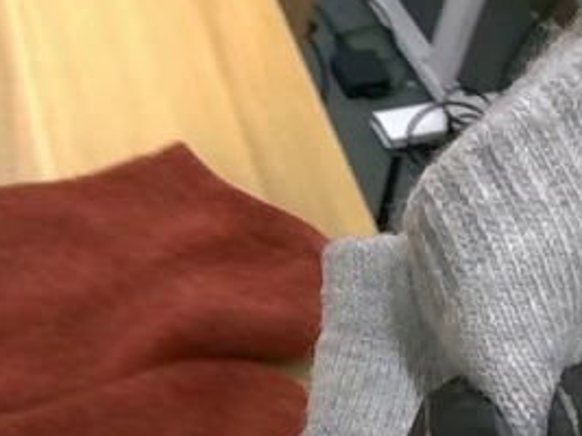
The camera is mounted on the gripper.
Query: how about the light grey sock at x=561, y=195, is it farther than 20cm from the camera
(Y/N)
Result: N
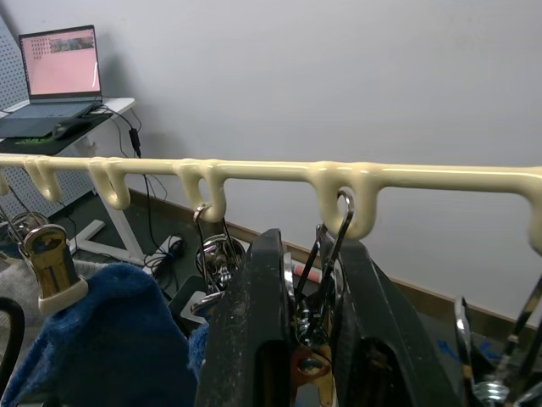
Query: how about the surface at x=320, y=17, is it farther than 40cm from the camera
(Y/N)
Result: Y
